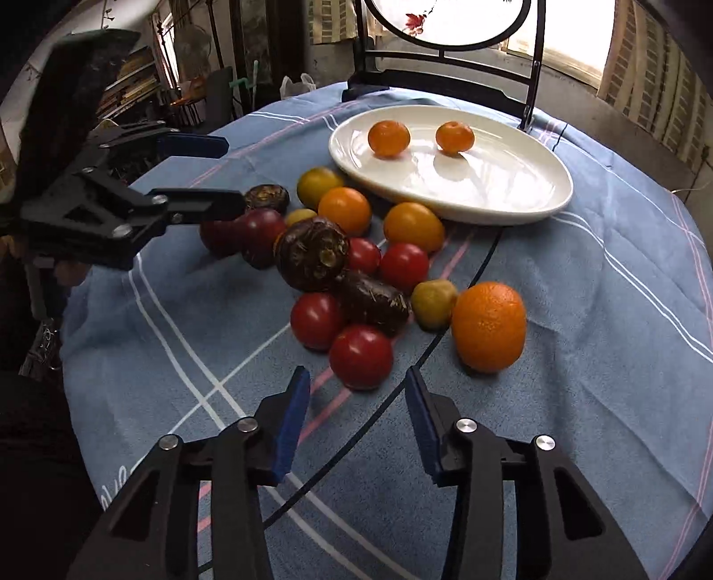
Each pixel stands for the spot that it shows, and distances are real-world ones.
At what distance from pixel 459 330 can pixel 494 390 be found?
0.042 meters

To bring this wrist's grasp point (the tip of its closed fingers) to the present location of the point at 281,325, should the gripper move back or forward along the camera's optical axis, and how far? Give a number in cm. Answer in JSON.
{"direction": "forward", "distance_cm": 3.0}

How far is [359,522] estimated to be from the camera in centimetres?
9.5

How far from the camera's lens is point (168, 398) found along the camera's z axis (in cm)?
12.9

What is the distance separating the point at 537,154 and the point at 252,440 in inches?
14.47

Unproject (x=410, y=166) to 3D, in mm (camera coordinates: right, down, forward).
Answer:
(52, -139, 249)

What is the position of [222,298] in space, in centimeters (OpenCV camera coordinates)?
(-9.4, -0.4, 17.3)

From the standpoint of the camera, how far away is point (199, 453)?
0.216 feet

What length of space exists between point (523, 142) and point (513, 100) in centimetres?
16.0

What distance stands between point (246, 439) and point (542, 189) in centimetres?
30.4

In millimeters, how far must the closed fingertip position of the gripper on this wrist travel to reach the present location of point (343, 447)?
35

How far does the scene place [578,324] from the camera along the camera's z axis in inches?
5.67

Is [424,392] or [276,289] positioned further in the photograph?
[276,289]

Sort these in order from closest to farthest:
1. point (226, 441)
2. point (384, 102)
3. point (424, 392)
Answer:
point (226, 441)
point (424, 392)
point (384, 102)

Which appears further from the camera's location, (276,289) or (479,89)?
(479,89)

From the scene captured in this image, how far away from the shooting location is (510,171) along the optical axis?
0.798 ft

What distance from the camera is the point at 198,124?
234.7 centimetres

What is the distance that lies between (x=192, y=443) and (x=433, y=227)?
6.70 inches

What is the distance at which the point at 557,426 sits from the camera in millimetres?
107

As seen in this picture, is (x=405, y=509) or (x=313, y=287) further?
(x=313, y=287)

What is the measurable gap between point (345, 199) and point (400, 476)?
0.171m

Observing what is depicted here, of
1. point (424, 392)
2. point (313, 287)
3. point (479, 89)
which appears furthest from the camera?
point (479, 89)

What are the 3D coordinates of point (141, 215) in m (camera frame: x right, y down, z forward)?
(-0.097, -0.040, 0.090)

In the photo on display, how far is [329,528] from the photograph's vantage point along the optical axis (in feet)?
0.305

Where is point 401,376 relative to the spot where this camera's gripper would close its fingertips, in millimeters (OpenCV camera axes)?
(22, 2, 11)

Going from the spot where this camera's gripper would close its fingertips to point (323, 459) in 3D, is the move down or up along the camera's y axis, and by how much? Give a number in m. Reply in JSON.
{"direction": "down", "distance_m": 0.037}

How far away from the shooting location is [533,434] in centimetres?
11.1
